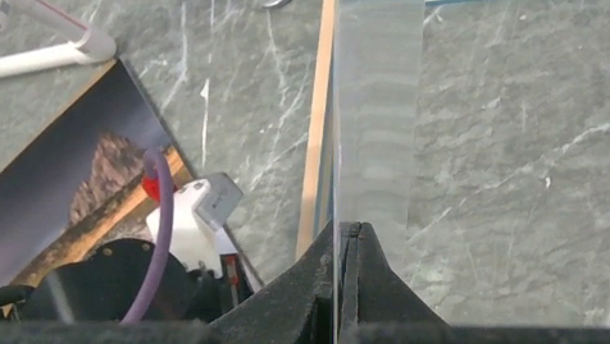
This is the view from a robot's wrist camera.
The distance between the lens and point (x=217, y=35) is 63.0 centimetres.
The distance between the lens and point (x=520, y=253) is 43.3 centimetres.
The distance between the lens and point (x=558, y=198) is 43.0 centimetres.
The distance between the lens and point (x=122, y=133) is 64.9 centimetres.
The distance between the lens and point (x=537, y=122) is 45.1 centimetres.
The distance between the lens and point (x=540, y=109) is 45.3 centimetres.
